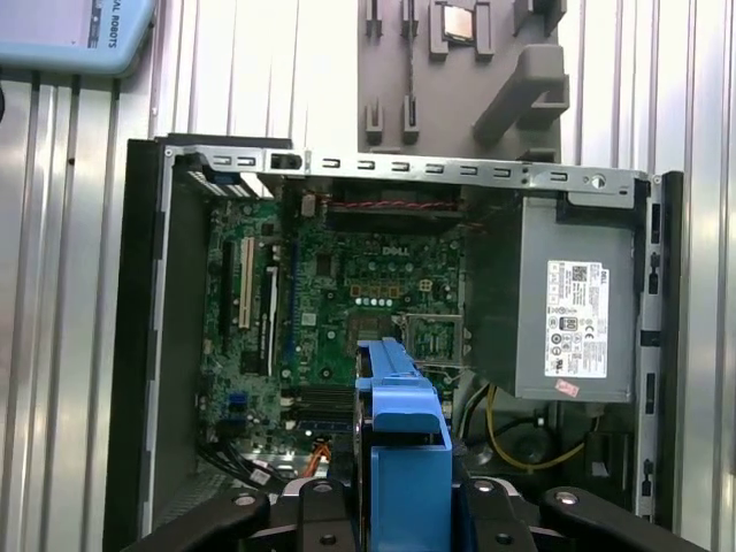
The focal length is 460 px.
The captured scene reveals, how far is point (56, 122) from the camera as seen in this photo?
0.460 m

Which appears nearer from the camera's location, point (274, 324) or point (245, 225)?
point (274, 324)

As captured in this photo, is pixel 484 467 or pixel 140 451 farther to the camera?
pixel 484 467

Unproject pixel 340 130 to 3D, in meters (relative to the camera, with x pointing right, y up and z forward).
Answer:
(-0.025, 0.155, 0.468)

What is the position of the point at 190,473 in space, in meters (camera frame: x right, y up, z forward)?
(-0.158, -0.173, 0.409)

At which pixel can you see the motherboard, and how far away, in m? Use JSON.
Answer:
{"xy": [344, 309], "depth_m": 0.442}

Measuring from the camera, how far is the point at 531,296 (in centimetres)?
30.6

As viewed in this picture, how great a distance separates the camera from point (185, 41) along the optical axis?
0.466 meters

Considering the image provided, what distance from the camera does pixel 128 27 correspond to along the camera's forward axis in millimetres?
427

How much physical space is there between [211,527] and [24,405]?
1.547 feet

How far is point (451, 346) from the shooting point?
1.446 feet

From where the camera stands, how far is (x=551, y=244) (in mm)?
307

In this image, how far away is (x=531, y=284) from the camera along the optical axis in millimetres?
306

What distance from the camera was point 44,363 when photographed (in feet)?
1.479

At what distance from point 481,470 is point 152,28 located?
550mm

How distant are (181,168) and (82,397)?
289mm

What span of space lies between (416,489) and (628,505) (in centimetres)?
25.9

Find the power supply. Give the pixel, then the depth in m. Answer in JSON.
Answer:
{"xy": [575, 317], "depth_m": 0.306}
